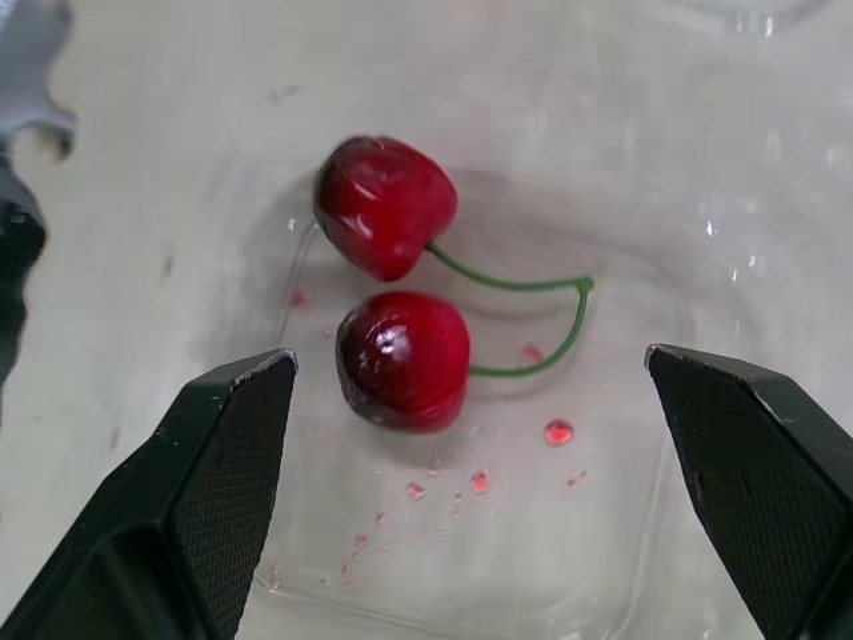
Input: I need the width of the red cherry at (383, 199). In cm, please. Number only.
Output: 2.7
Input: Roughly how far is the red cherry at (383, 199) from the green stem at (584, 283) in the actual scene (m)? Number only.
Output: 0.057
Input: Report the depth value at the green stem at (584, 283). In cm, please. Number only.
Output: 13.2
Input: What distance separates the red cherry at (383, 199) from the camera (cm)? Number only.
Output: 10.5
